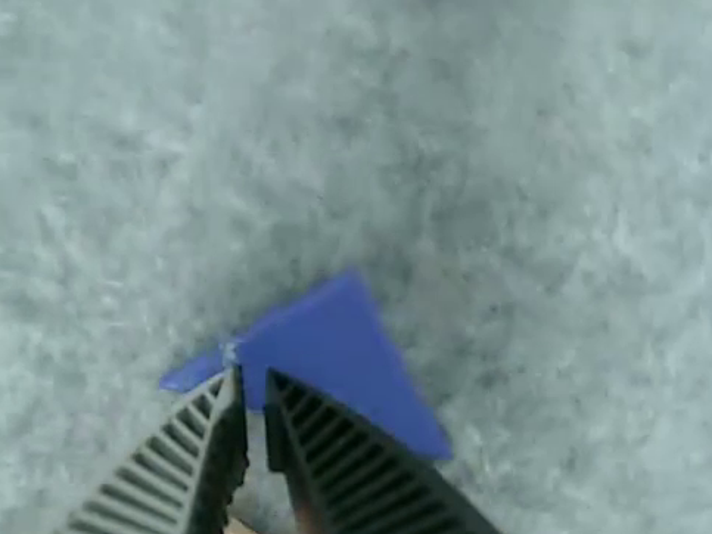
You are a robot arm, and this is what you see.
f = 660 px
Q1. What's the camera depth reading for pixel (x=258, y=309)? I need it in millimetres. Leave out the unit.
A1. 146

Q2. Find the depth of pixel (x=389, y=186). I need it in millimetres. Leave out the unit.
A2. 153

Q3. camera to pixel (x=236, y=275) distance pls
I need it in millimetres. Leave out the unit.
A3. 145

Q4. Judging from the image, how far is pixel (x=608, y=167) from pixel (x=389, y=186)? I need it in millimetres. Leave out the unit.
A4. 55

